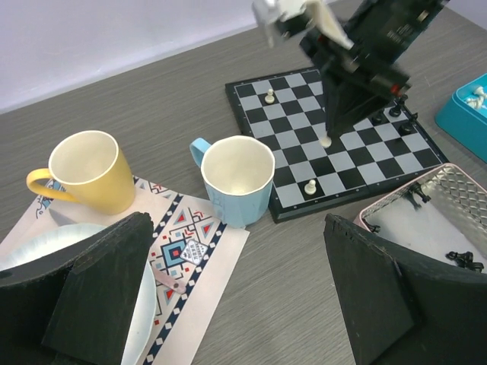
**Question:** If a plate must go to the right of both the off-white pawn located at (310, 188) and the yellow cup located at (88, 163) in the image, which one must it go beside, the yellow cup located at (88, 163) or the off-white pawn?
**Answer:** the off-white pawn

**Question:** Cutting the photo along a vertical line between the yellow cup located at (88, 163) and the off-white pawn, which half, right or left, would the off-white pawn end up in?
**Answer:** right

